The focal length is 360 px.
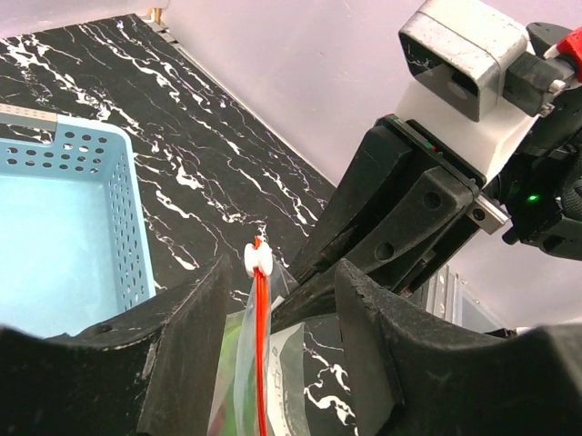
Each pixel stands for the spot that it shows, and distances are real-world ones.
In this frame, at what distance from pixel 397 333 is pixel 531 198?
22.5cm

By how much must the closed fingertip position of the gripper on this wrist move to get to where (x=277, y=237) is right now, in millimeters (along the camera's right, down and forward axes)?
(-8, 7, 381)

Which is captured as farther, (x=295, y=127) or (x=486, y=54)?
(x=295, y=127)

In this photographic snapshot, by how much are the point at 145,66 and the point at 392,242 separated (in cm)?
55.5

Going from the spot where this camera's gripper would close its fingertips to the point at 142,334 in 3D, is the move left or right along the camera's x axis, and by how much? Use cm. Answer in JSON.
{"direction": "left", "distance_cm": 2.6}

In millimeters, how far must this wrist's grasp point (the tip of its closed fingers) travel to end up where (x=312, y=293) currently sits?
44

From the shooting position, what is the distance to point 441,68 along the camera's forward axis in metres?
0.15

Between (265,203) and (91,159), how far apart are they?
253 mm

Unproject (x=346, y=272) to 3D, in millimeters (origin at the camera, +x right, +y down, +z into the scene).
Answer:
(21, 18, 123)

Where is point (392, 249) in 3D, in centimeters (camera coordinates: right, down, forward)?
(5.2, 1.4, 17.3)

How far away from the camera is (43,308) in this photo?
0.31 metres

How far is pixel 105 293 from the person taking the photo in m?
0.35

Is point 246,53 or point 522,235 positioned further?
point 246,53

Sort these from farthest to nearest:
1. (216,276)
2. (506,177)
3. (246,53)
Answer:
(246,53) → (506,177) → (216,276)

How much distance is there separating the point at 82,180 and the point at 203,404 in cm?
37.2

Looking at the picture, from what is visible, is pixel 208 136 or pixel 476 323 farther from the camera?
pixel 476 323

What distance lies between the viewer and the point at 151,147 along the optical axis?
0.49 m

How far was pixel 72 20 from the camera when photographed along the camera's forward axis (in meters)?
0.53

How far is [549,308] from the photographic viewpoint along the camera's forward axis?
72.1 centimetres

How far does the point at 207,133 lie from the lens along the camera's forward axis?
1.871 feet

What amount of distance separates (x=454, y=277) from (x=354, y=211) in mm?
672

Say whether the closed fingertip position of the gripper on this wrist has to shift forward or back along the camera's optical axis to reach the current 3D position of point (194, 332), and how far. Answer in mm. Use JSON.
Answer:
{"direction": "back", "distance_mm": 57}

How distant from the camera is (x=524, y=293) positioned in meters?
0.73

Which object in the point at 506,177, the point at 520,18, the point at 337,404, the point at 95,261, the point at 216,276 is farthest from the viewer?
the point at 520,18

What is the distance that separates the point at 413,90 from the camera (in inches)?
6.95

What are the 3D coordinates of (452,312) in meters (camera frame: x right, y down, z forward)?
(0.323, 0.179, 0.682)

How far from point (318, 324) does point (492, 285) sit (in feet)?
1.55
